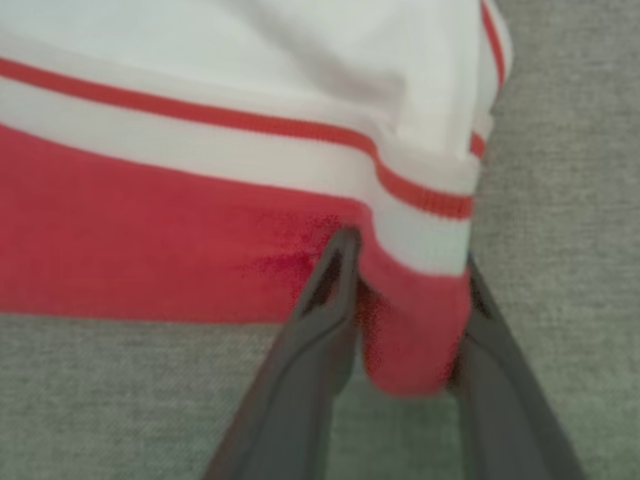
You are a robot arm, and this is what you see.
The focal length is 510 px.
the point at (117,75) depth value: 107 mm.
the point at (163,270) depth value: 105 mm.
the point at (11,396) depth value: 115 mm.
the point at (537,268) depth value: 91 mm.
